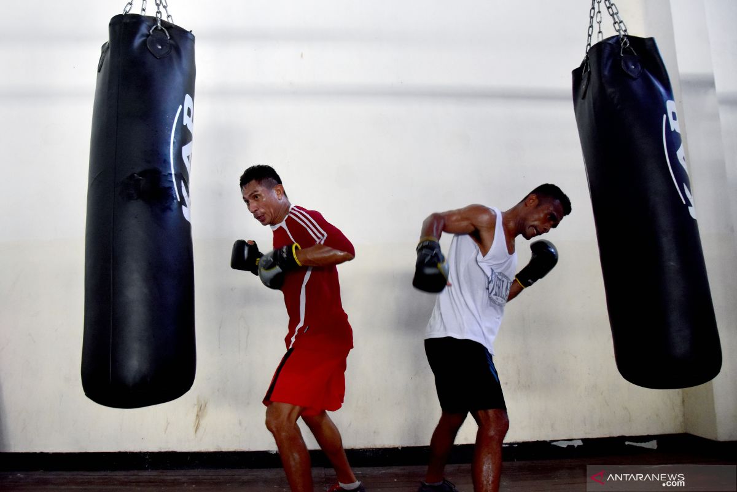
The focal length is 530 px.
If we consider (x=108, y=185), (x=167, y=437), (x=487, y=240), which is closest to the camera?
(x=108, y=185)

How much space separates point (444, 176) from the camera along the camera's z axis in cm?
287

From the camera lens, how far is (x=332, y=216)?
2799 mm

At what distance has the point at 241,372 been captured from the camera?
2.68m

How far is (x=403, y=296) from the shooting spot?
9.11ft

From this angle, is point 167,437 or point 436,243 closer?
point 436,243

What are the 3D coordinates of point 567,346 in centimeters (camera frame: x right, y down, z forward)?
(105, 53, 282)

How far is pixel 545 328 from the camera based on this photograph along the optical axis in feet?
9.25

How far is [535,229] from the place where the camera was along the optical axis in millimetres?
2055

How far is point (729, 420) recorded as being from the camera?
2.65m

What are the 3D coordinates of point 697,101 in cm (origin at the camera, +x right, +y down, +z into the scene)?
(176, -77, 286)

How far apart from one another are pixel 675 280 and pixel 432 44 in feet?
6.41

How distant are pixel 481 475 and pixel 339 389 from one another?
585mm

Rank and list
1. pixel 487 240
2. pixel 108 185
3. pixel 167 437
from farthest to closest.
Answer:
pixel 167 437 → pixel 487 240 → pixel 108 185

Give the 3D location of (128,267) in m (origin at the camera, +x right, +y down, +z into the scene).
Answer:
(-0.64, 0.06, 1.43)

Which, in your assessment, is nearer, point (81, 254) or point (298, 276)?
point (298, 276)

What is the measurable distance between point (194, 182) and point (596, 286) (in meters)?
2.22

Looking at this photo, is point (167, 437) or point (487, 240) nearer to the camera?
point (487, 240)

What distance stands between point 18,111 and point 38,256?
783 millimetres

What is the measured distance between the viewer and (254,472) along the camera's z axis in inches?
99.7

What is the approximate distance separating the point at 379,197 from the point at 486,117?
76 cm

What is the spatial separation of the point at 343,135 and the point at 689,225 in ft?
5.69

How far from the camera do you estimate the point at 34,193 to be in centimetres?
274
